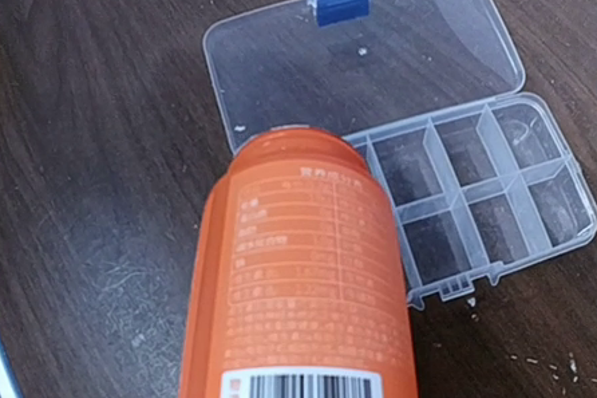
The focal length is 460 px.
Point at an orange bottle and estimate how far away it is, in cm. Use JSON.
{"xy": [303, 350], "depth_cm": 7.5}
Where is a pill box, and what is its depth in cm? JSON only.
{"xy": [510, 263], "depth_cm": 14.7}
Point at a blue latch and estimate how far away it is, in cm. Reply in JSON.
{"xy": [342, 4], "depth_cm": 18.2}
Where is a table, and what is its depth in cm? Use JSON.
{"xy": [95, 189], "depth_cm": 20.0}
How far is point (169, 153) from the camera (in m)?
0.199
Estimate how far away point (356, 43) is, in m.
0.200
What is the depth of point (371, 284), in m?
0.087
